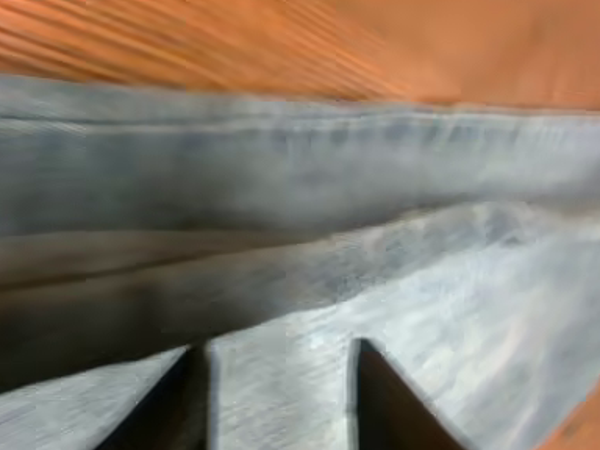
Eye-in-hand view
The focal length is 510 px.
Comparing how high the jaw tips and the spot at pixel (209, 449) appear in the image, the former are higher.
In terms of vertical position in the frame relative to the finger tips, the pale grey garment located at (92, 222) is further up.
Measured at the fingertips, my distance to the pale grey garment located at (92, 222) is 0.06 m.
